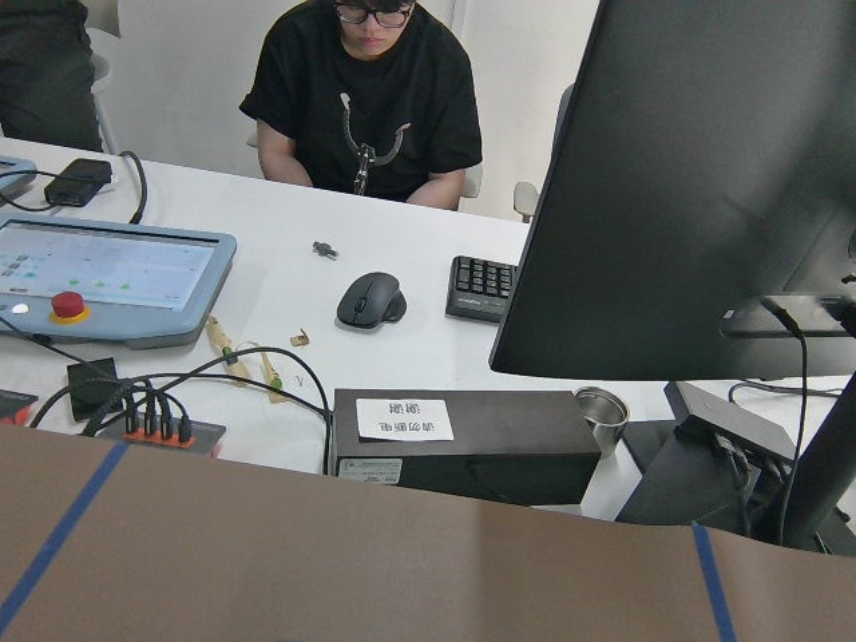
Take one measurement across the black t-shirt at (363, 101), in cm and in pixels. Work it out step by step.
Real size ≈ 51.7 cm
Edge pixels: (245, 99), (475, 103)
Size in pixels = √((475 - 245)² + (103 - 99)²) = 230 px
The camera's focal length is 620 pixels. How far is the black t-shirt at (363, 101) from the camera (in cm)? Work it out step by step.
Distance from the camera = focal length × real size / size in pixels = 620 × 51.7 / 230 = 139.4 cm
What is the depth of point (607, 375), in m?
0.504
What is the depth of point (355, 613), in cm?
34.8
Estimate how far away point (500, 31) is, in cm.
201.5
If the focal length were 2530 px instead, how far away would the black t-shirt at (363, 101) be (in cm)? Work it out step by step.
Distance from the camera = focal length × real size / size in pixels = 2530 × 51.7 / 230 = 568.7 cm
